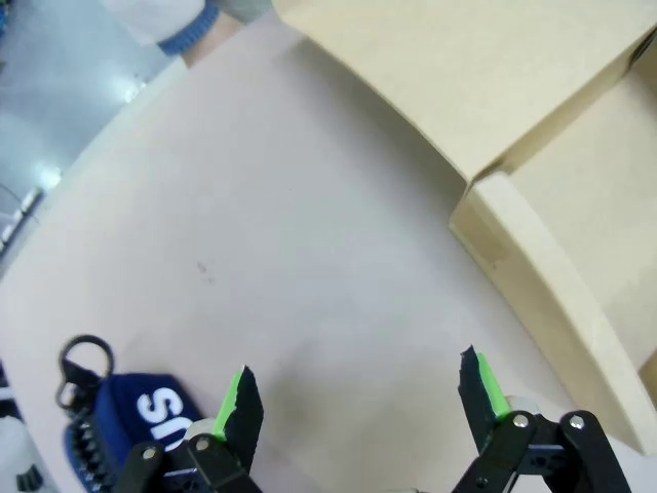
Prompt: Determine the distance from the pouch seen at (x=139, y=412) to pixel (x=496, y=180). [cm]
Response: 24.3

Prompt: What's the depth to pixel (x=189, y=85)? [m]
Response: 0.302

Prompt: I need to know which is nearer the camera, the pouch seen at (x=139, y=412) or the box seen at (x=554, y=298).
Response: box

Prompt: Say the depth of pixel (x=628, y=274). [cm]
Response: 21.9

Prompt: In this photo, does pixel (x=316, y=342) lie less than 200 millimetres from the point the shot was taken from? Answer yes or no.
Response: No

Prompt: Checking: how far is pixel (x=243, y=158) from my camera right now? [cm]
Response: 28.0

